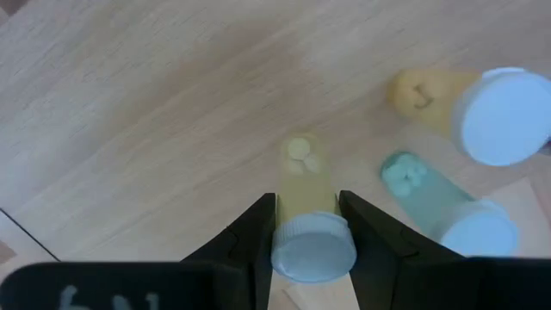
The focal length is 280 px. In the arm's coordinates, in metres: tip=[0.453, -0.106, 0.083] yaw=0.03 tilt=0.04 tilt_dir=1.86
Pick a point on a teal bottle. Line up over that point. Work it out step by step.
Teal bottle: at (430, 200)
Going straight down, the gripper lands at: (306, 202)
Offset right in the image ~ 0.051 m
Offset up in the image ~ -0.002 m
Image right, in the arm's axes = (cos(yaw), sin(yaw)) = (cos(0.03), sin(0.03)) = (1.000, 0.030)
Image up, in the arm's axes = (-sin(yaw), cos(yaw)) = (-0.030, 1.000)
Move = offset right * image right + offset up * image up = 0.051 * (1.000, 0.030) + (-0.002) * (-0.030, 1.000) = (0.051, 0.000) m
Target = tip + move = (0.453, -0.106) + (0.051, 0.000) = (0.504, -0.106) m
Distance to move = sqrt(0.051**2 + 0.000**2) = 0.051 m
Lined up before the move (within 0.02 m)? 0.051 >= 0.02, so no
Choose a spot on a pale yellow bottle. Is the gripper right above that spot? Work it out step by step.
Pale yellow bottle: at (309, 207)
Going straight down, the gripper lands at: (306, 202)
Offset right in the image ~ -0.001 m
Offset up in the image ~ 0.009 m
Image right, in the arm's axes = (cos(yaw), sin(yaw)) = (cos(0.03), sin(0.03)) = (1.000, 0.030)
Image up, in the arm's axes = (-sin(yaw), cos(yaw)) = (-0.030, 1.000)
Move = offset right * image right + offset up * image up = -0.001 * (1.000, 0.030) + 0.009 * (-0.030, 1.000) = (-0.001, 0.009) m
Target = tip + move = (0.453, -0.106) + (-0.001, 0.009) = (0.452, -0.097) m
Distance to move = sqrt((-0.001)**2 + 0.009**2) = 0.009 m
Lined up (within 0.02 m)? 0.009 < 0.02, so yes
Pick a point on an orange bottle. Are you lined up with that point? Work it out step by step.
Orange bottle: at (465, 106)
Going straight down, the gripper lands at: (306, 202)
Offset right in the image ~ 0.042 m
Offset up in the image ~ 0.041 m
Image right, in the arm's axes = (cos(yaw), sin(yaw)) = (cos(0.03), sin(0.03)) = (1.000, 0.030)
Image up, in the arm's axes = (-sin(yaw), cos(yaw)) = (-0.030, 1.000)
Move = offset right * image right + offset up * image up = 0.042 * (1.000, 0.030) + 0.041 * (-0.030, 1.000) = (0.041, 0.042) m
Target = tip + move = (0.453, -0.106) + (0.041, 0.042) = (0.494, -0.064) m
Distance to move = sqrt(0.041**2 + 0.042**2) = 0.059 m
Lined up (within 0.02 m)? 0.059 >= 0.02, so no
